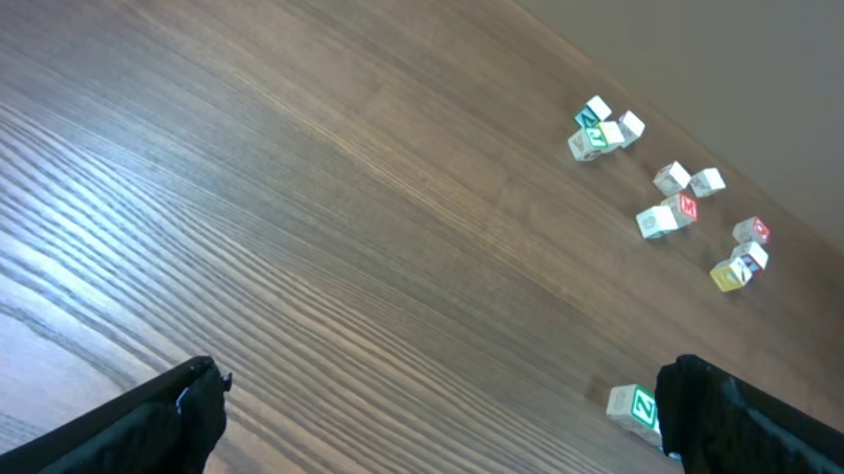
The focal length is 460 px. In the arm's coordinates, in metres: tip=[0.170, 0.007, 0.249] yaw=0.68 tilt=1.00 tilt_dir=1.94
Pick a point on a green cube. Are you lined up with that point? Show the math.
Green cube: at (636, 409)
Going straight down, the gripper lands at: (274, 430)
Error right in the picture ≈ 0.300 m
Error up in the picture ≈ 0.022 m
Picture right, in the arm's axes = (cos(yaw), sin(yaw)) = (cos(0.68), sin(0.68)) = (0.778, 0.629)
Picture up, in the arm's axes = (-sin(yaw), cos(yaw)) = (-0.629, 0.778)
Move = error right × picture right + error up × picture up = 0.300 × (0.778, 0.629) + 0.022 × (-0.629, 0.778) = (0.220, 0.206) m
New position = tip + move = (0.170, 0.007) + (0.220, 0.206) = (0.390, 0.213) m
Distance to move = √(0.220² + 0.206²) = 0.301 m
Lined up (within 0.02 m)? 0.301 ≥ 0.02, so no
